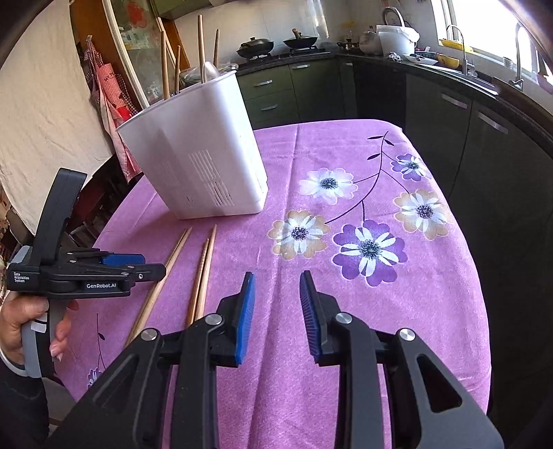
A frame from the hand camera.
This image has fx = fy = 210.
Order point (194, 306) and point (304, 221) by distance to the camera: which is closest? -> point (194, 306)
Is point (137, 308) less than 500 millimeters away from where the picture was taken? Return a boolean. -> True
Is point (226, 169) or point (394, 268) the nearer one? -> point (394, 268)
